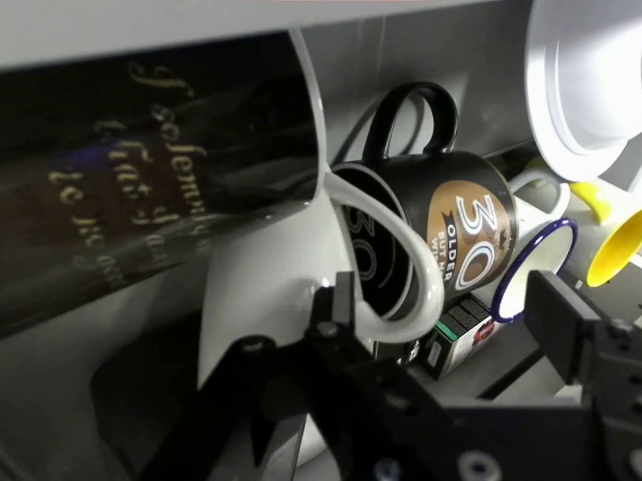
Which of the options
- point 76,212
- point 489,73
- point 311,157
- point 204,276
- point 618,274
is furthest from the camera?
point 618,274

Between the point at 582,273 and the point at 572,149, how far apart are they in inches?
4.43

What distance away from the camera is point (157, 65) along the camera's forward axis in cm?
10.6

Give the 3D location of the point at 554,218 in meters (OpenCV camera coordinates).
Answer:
(0.164, -0.016, 0.313)

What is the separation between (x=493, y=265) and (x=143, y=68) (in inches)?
8.14

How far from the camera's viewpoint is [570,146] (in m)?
0.30

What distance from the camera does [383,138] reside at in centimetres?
23.4

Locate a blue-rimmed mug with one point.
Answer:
[534,262]

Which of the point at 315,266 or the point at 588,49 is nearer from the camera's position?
the point at 315,266

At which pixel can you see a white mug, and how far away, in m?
[270,280], 0.170 m

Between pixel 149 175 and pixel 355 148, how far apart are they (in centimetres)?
17.1

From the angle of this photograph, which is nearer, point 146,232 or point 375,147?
point 146,232

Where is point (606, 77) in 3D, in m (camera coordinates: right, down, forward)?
(0.170, -0.097, 0.262)

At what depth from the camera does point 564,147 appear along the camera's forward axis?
0.30m

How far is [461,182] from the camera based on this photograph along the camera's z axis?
0.23m

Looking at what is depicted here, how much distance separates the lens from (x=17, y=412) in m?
0.24

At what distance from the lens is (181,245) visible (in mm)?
127

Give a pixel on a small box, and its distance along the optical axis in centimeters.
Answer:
(457, 337), 44.8 centimeters

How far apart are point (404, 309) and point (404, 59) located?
0.14 m

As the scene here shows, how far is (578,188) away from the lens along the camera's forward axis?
1.100 feet

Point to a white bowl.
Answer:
[611,87]
